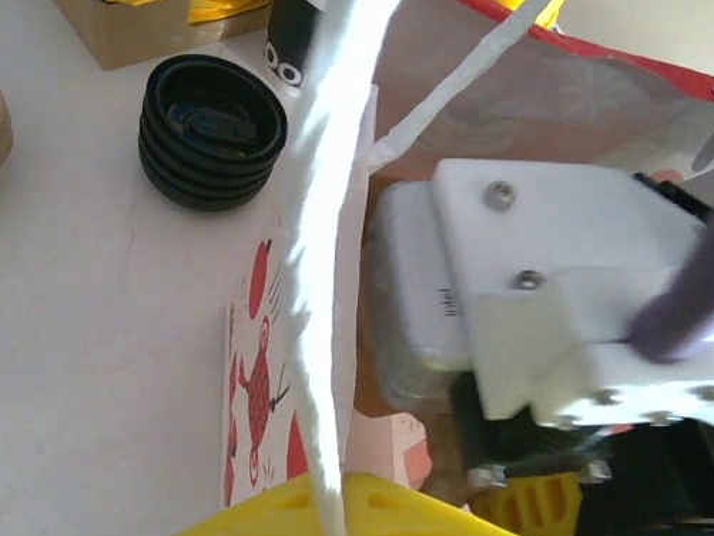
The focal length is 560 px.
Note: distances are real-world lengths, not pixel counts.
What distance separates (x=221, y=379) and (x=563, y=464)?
0.245 meters

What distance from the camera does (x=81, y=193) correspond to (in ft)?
1.163

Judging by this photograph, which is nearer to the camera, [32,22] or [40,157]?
[40,157]

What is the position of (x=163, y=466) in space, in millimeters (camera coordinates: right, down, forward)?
(-108, 111, 303)

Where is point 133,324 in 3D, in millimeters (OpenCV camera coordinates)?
(-135, 34, 331)

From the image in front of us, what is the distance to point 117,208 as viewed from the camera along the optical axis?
1.179 ft

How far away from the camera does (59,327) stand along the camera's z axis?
1.028 ft

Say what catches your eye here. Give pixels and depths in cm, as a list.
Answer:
- dark cup (291, 42): 41.4 cm

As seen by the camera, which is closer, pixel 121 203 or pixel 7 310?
pixel 7 310

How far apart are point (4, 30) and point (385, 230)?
0.410 metres

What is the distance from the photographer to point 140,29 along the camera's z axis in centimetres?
38.6

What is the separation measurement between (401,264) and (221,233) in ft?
1.004

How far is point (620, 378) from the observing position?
0.269 feet

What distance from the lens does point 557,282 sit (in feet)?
0.284

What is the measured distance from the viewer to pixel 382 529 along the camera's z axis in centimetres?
7.0

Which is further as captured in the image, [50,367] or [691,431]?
[50,367]

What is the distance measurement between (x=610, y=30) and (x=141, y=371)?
65.8cm

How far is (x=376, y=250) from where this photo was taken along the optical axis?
103mm
